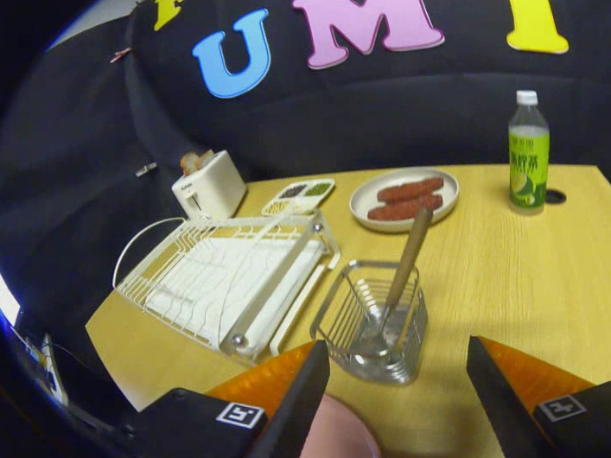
Looking at the white toaster at pixel column 209, row 185 and the spoon at pixel column 404, row 264, the one further back is the white toaster.
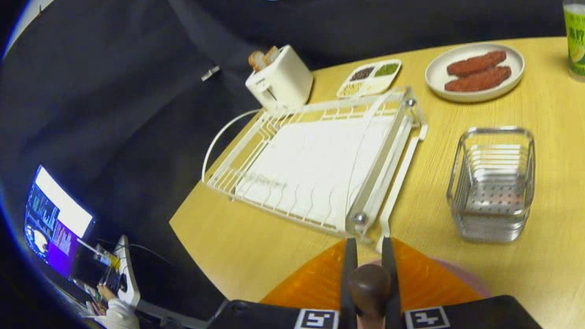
Looking at the orange ribbed plate at pixel column 430, row 285 and the small divided tray at pixel column 370, row 78, the one further back is the small divided tray.
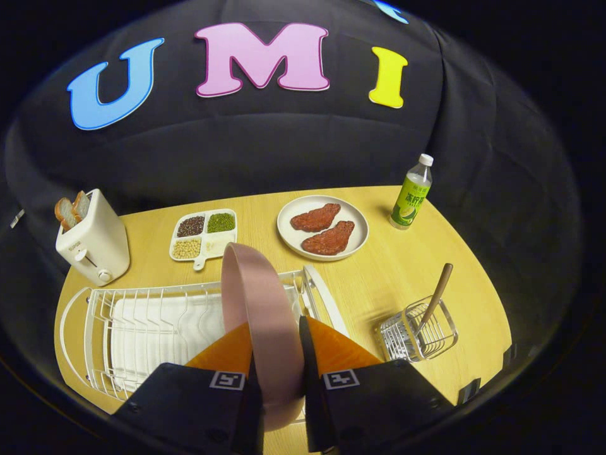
Looking at the wooden-handled spoon at pixel column 437, row 296 and the point at column 362, row 307, the one further back is the point at column 362, row 307.
